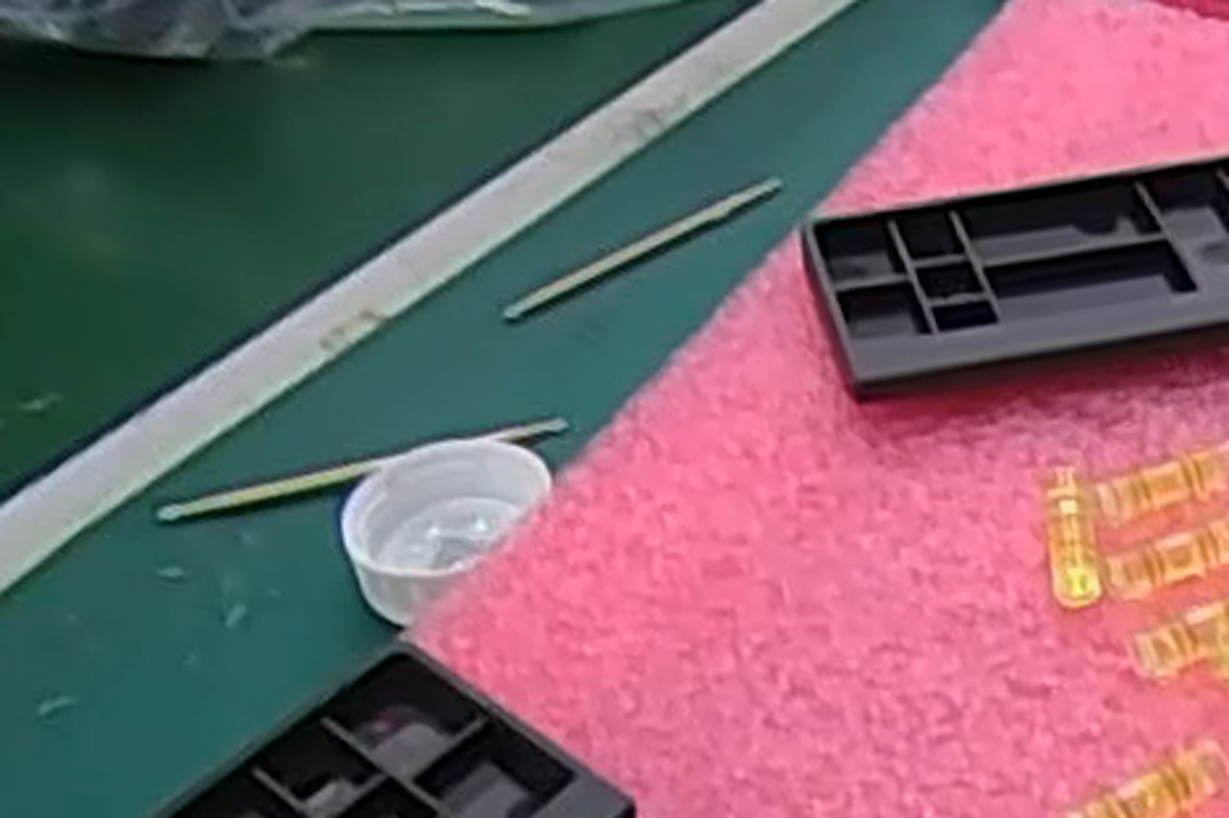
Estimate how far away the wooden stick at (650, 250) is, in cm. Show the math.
Edge pixels: (502, 316), (782, 181)
True size ≈ 5.7 cm
Size in pixels = √((782 - 502)² + (316 - 181)²) = 311 px
Focal length ≈ 2000 px
Depth = focal length × true size / size in pixels = 2000 × 5.7 / 311 = 36.7 cm
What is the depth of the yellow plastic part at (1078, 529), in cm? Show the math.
Edge pixels: (1060, 468), (1080, 608)
True size ≈ 1.9 cm
Size in pixels = √((1080 - 1060)² + (608 - 468)²) = 141 px
Depth = focal length × true size / size in pixels = 2000 × 1.9 / 141 = 27.0 cm
